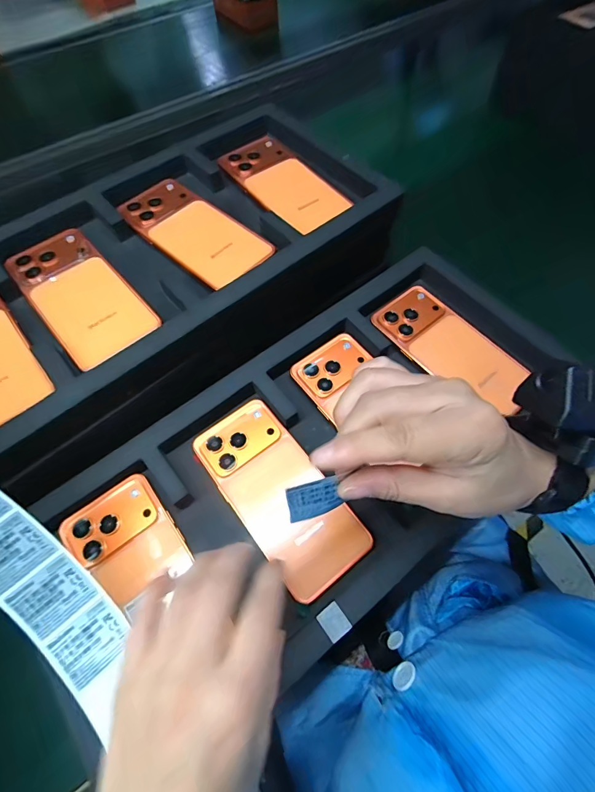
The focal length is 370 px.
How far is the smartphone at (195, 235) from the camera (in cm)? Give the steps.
Edges: (136, 196), (249, 271)
Real size across the line of sight ≈ 13.5 cm
Size in pixels = sqrt((249 - 136)^2 + (271 - 196)^2) = 136 px
Distance from the camera = focal length * real size / size in pixels = 370 * 13.5 / 136 = 36.7 cm
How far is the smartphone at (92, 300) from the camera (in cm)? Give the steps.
Edges: (43, 241), (124, 350)
Real size across the line of sight ≈ 12.1 cm
Size in pixels = sqrt((124 - 43)^2 + (350 - 241)^2) = 136 px
Distance from the camera = focal length * real size / size in pixels = 370 * 12.1 / 136 = 32.9 cm
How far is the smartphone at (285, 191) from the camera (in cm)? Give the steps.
Edges: (240, 147), (328, 222)
Real size across the line of sight ≈ 12.4 cm
Size in pixels = sqrt((328 - 240)^2 + (222 - 147)^2) = 116 px
Distance from the camera = focal length * real size / size in pixels = 370 * 12.4 / 116 = 39.6 cm
